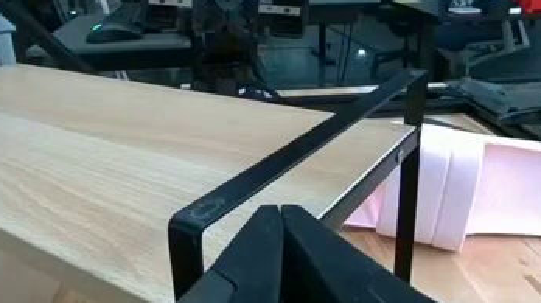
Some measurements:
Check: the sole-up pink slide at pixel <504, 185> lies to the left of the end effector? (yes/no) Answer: no
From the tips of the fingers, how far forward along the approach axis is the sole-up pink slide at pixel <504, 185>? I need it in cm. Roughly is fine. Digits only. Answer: 30
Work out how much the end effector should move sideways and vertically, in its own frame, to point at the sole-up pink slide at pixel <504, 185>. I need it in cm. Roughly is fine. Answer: 22 right, then 13 down
